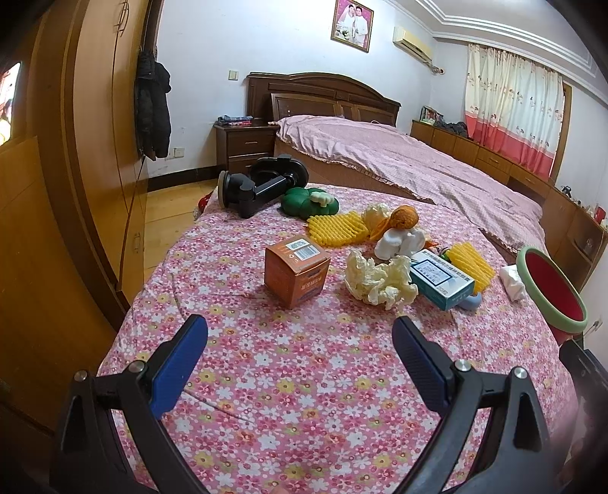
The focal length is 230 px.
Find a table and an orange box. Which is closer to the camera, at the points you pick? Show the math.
Table: pixel (304, 380), depth ≈ 16.2 cm
Orange box: pixel (296, 273), depth ≈ 19.1 cm
Depths: 16.2 < 19.1
Answer: table
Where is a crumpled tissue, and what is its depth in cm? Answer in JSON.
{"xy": [379, 280], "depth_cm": 21.8}
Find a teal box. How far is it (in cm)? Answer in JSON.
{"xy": [442, 280], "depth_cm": 21.4}
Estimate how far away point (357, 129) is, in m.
1.84
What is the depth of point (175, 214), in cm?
141.4
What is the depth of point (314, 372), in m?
0.17
